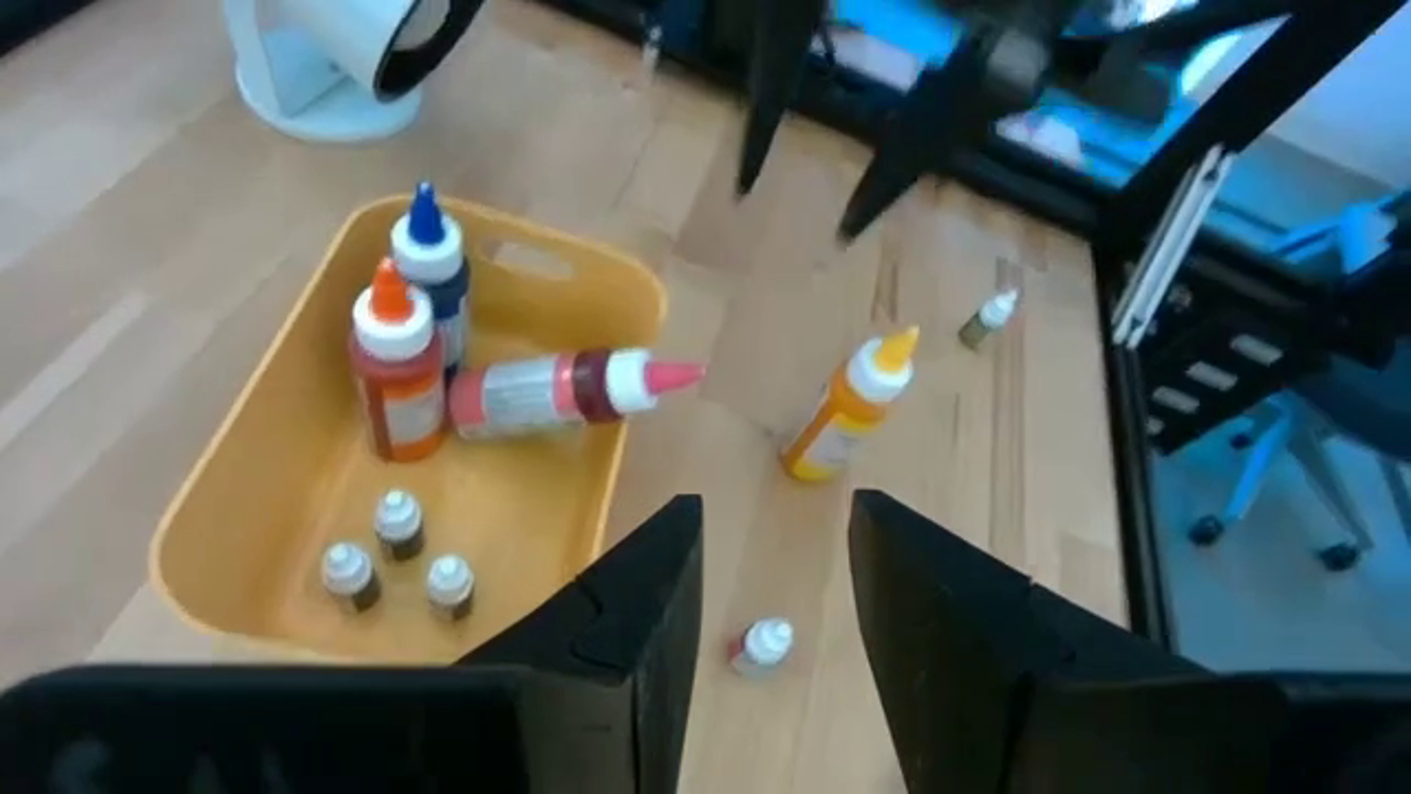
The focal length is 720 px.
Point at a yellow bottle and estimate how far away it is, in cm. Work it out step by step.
Location: (849, 409)
Endpoints: (828, 384), (883, 421)
Size in pixels = sqrt((883 - 828)^2 + (421 - 384)^2) = 66 px
Actual size: about 3.2 cm
Depth = focal length * actual size / size in pixels = 720 * 3.2 / 66 = 34.9 cm
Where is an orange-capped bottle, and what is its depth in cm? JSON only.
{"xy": [395, 369], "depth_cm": 27.5}
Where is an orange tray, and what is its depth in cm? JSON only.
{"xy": [243, 477], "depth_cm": 25.6}
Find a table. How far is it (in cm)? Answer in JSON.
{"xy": [728, 243], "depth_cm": 48.6}
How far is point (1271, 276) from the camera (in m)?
0.632
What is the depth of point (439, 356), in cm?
29.1
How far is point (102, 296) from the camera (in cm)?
33.9
